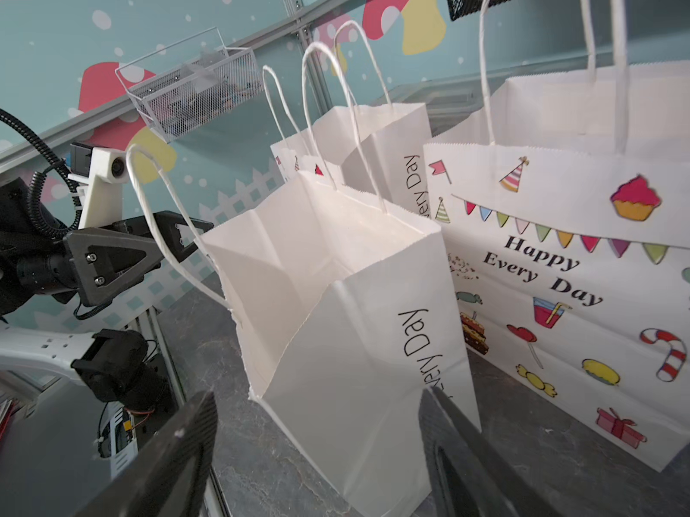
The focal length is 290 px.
Q1. Quick one: depth of the spot at (339, 50)? Reply in plain English.
A1. Along the camera's viewing axis, the spot at (339, 50) is 775 millimetres out.

Q2. Is the spot at (457, 66) set back farther from the camera than the spot at (270, 36)?
A2. no

Q3. Please tell me the depth of the spot at (201, 400) as seen from the camera. Reply in plain English.
A3. As far as I can tell, the spot at (201, 400) is 84 millimetres from the camera.

Q4. Which is farther away in this picture, the spot at (549, 342) or the spot at (326, 311)? Reply in plain English.
A4. Of the spot at (549, 342) and the spot at (326, 311), the one farther from the camera is the spot at (549, 342).

